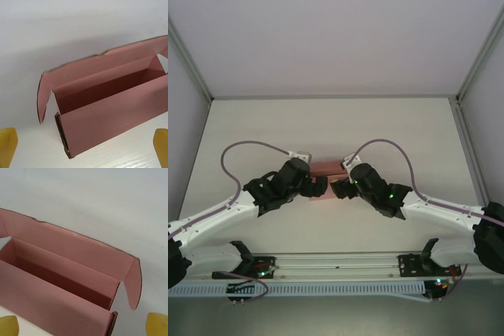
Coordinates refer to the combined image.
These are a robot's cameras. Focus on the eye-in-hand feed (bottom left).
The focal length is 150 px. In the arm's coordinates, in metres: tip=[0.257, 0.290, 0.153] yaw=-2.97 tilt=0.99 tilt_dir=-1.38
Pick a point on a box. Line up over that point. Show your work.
Box: pixel (39, 299)
Spot straight below the gripper: (82, 328)
Error right in the picture ~ -0.039 m
Error up in the picture ~ 0.025 m
Picture right, in the arm's axes = (cos(yaw), sin(yaw)) = (cos(-2.97), sin(-2.97)) = (-0.985, -0.171)
Picture up, in the arm's axes = (-sin(yaw), cos(yaw)) = (0.171, -0.985)
Move = error right * picture right + error up * picture up = -0.039 * (-0.985, -0.171) + 0.025 * (0.171, -0.985) = (0.043, -0.018) m
Target = tip + move = (0.257, 0.290) + (0.043, -0.018) = (0.300, 0.272) m
Distance to move = sqrt(0.043**2 + (-0.018)**2) = 0.047 m
Lined up already (within 0.02 m)? 0.047 >= 0.02, so no
